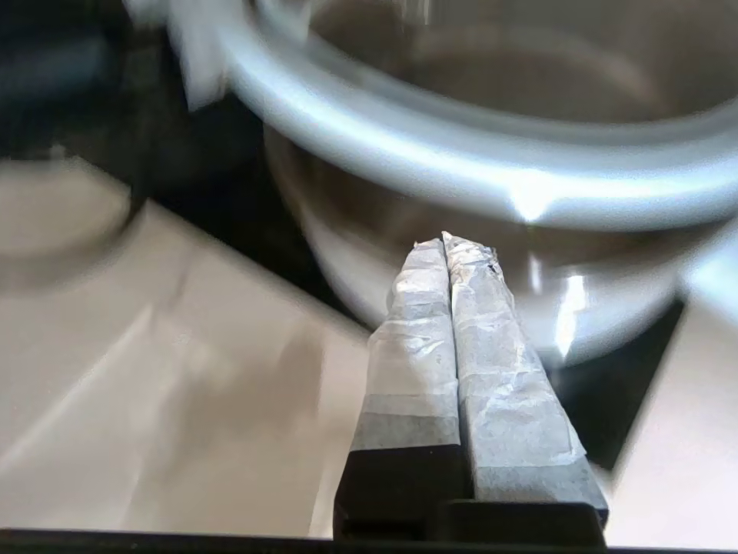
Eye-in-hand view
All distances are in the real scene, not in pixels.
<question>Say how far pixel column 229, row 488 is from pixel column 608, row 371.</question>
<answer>~267 millimeters</answer>
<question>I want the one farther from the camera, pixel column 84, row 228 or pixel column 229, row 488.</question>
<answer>Pixel column 84, row 228</answer>
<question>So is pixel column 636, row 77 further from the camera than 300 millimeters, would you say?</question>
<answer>Yes</answer>
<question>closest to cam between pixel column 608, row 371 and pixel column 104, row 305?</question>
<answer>Pixel column 608, row 371</answer>
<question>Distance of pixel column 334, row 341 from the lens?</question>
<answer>~373 millimeters</answer>
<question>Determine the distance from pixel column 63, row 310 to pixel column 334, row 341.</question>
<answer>~230 millimeters</answer>
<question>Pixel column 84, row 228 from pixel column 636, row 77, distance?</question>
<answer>~489 millimeters</answer>
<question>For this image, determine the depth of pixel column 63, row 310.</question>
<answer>~421 millimeters</answer>
